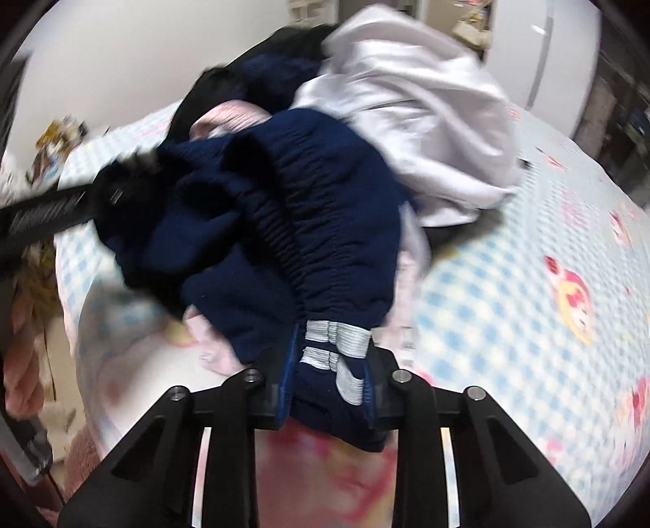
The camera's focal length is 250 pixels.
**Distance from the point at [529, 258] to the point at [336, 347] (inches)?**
My estimate is 11.0 in.

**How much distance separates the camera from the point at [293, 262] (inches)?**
About 4.3 in from the camera.

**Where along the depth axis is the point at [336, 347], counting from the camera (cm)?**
9.9 cm, roughly.

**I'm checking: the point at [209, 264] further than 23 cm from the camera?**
Nope.

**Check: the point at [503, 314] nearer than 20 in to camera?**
Yep.

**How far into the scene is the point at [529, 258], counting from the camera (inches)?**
Looks like 9.0 in.

